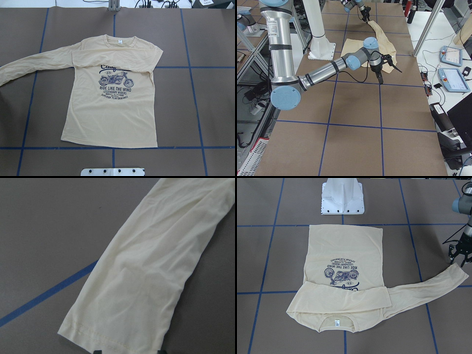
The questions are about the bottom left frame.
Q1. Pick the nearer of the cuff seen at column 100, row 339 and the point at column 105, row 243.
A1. the cuff seen at column 100, row 339

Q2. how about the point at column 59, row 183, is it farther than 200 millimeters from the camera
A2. yes

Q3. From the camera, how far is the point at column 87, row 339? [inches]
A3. approximately 7.0 inches

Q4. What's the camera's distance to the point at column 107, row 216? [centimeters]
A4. approximately 24.2 centimeters

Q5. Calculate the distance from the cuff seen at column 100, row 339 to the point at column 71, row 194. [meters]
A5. approximately 0.224 meters

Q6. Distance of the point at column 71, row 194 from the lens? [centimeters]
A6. approximately 27.8 centimeters

